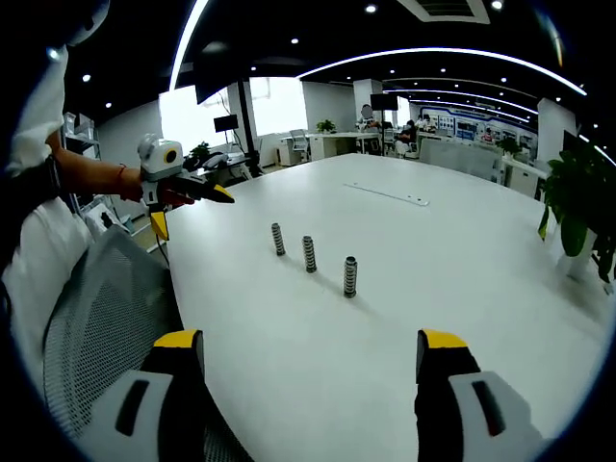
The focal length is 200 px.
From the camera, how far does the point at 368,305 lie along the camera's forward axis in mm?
240

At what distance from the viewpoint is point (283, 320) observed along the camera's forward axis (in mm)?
234

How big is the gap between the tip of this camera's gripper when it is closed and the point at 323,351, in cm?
9.0

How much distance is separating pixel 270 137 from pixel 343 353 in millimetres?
5373

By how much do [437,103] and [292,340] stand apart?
8.167 metres

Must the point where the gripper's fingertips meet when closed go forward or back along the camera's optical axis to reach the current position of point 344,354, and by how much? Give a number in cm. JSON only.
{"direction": "forward", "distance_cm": 6.1}

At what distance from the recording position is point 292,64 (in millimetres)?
3638

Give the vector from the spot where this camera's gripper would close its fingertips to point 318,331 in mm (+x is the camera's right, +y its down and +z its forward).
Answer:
(4, 45, 91)

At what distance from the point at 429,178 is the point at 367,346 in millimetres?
746

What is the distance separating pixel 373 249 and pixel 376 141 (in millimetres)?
4208

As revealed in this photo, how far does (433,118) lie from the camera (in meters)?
5.217

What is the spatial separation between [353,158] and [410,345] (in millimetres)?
1106

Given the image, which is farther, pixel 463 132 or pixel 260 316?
pixel 463 132

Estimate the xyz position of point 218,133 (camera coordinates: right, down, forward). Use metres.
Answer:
(-2.086, -2.379, 3.797)

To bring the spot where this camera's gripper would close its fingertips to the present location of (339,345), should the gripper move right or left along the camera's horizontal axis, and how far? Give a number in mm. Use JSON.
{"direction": "right", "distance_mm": 26}

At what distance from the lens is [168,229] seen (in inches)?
20.82

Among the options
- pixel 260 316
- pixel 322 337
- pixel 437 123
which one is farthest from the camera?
pixel 437 123

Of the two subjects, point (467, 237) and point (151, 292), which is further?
point (467, 237)

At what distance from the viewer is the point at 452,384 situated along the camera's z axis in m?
0.047

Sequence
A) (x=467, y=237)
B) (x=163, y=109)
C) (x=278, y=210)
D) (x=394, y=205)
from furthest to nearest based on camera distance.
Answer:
(x=163, y=109) > (x=278, y=210) > (x=394, y=205) > (x=467, y=237)

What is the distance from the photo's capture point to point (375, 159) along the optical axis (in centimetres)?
105.6

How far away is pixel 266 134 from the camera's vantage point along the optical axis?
15.079ft

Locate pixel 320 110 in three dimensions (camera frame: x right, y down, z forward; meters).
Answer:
(0.251, -3.774, 5.107)

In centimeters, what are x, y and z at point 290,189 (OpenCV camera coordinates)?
(-7.4, -17.2, 68.6)

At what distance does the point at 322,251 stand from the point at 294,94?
5.767 m

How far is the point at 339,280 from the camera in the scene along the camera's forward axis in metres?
0.286

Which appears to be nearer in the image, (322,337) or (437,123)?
(322,337)
